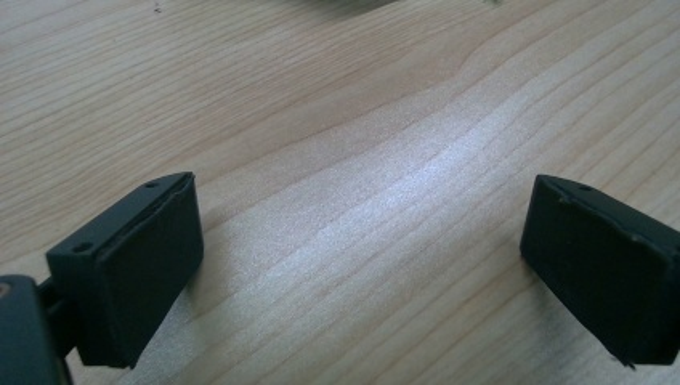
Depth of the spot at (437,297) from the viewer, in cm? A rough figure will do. 9
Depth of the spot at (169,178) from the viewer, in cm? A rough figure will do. 8
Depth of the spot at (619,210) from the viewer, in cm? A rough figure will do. 7
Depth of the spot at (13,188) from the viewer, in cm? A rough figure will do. 11
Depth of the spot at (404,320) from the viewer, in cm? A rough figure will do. 9
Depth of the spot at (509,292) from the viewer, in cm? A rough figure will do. 10
